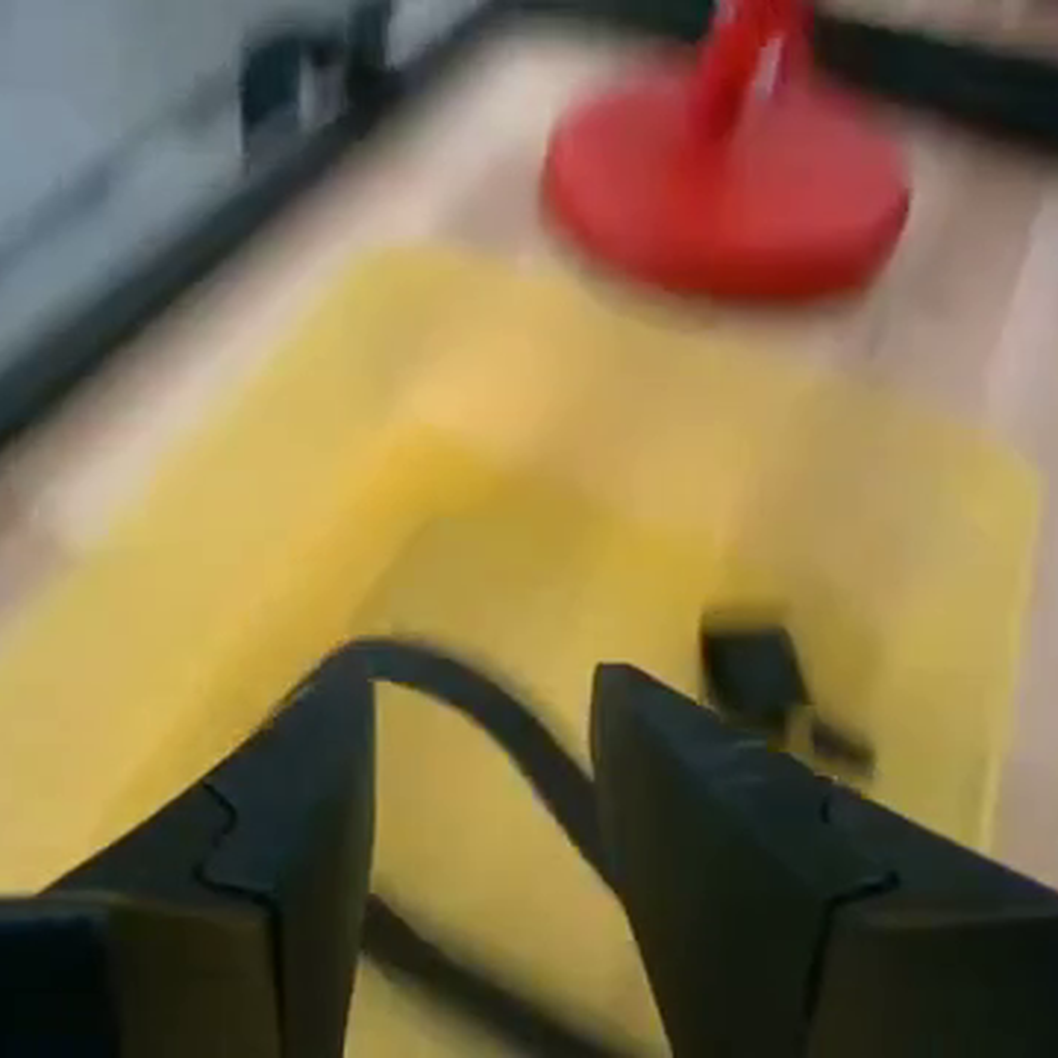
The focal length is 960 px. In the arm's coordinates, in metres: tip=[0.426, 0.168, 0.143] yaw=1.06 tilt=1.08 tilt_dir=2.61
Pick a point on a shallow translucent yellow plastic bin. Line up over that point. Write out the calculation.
Shallow translucent yellow plastic bin: at (512, 474)
Going straight down, the gripper lands at: (426, 1021)
Gap right in the picture ≈ 0.031 m
Gap up in the picture ≈ 0.162 m
Picture right, in the arm's axes = (cos(yaw), sin(yaw)) = (cos(1.06), sin(1.06)) = (0.489, 0.872)
Picture up, in the arm's axes = (-sin(yaw), cos(yaw)) = (-0.872, 0.489)
Move = gap right × picture right + gap up × picture up = 0.031 × (0.489, 0.872) + 0.162 × (-0.872, 0.489) = (-0.126, 0.106) m
New position = tip + move = (0.426, 0.168) + (-0.126, 0.106) = (0.300, 0.274) m
Length of the move = √((-0.126)² + 0.106²) = 0.165 m
Lined up before the move (within 0.02 m)? 0.165 ≥ 0.02, so no
